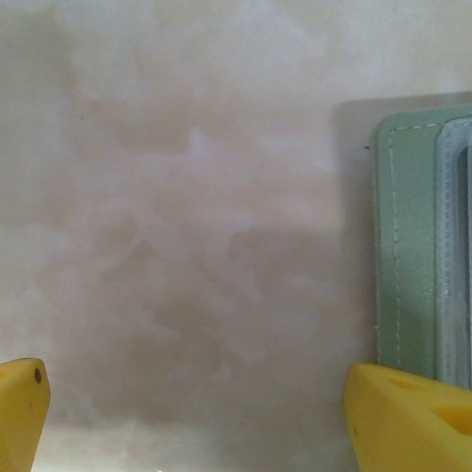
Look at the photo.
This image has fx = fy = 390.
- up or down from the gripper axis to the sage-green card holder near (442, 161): up
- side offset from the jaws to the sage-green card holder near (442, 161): right 5.1 cm
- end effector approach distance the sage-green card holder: 1.0 cm
